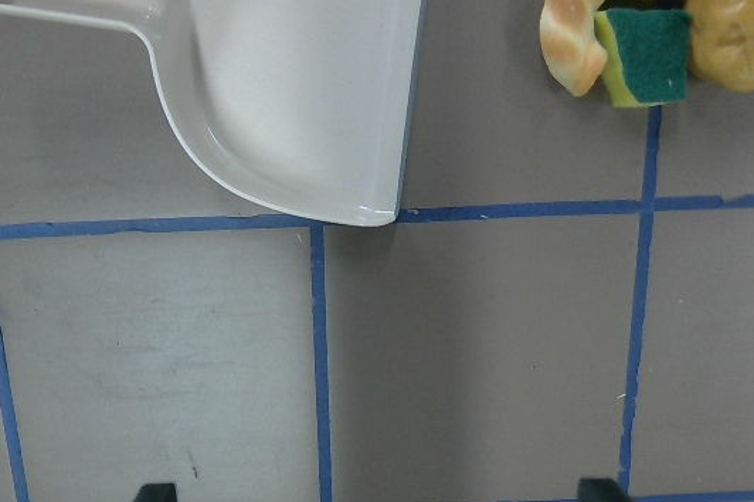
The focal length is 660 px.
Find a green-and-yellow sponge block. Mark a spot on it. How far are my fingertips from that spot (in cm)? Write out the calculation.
Where the fingertips would meet: at (376, 485), depth ≈ 15.9 cm
Green-and-yellow sponge block: at (646, 43), depth ≈ 42.4 cm
Ahead = object depth - fingertip depth = 42.4 - 15.9 = 26.5 cm
Right of the fingertips ≈ 19.3 cm
Down from the fingertips ≈ -21.9 cm
Total distance = sqrt(ahead^2 + right^2 + down^2) = sqrt(26.5^2 + 19.3^2 + (-21.9)^2) = 39.4 cm
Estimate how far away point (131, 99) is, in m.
0.449
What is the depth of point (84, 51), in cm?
44.0
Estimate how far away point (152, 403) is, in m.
0.503
